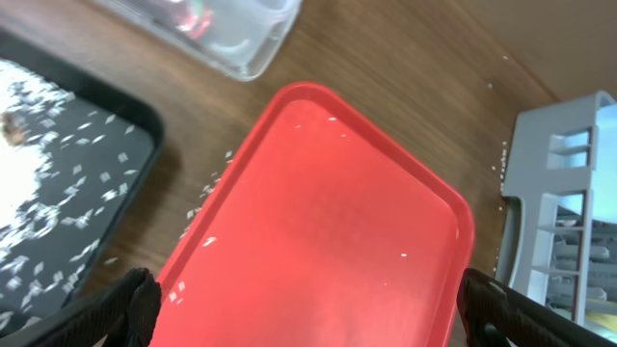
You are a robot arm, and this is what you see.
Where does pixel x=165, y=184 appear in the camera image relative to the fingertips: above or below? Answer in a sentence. In the camera image, pixel x=165, y=184 is above the fingertips.
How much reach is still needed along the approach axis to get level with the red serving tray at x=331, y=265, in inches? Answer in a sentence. In the gripper's forward direction, the gap from the tips to the red serving tray at x=331, y=265 measures 6.7 in.
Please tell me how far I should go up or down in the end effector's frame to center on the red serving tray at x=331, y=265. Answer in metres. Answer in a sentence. The up/down offset of the red serving tray at x=331, y=265 from the tool axis, in the tool frame, is 0.148 m down.
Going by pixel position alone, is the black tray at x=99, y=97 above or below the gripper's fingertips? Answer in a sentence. In the shot, the black tray at x=99, y=97 is above the gripper's fingertips.
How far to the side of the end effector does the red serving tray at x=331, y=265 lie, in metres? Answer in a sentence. The TCP must translate sideways to align with the red serving tray at x=331, y=265, by 0.023 m to the right.
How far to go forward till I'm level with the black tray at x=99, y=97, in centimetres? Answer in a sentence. The forward distance from the fingertips along the gripper's pointing direction to the black tray at x=99, y=97 is 17.0 cm.
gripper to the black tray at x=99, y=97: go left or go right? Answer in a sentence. The side of the gripper that the black tray at x=99, y=97 is on is the left.
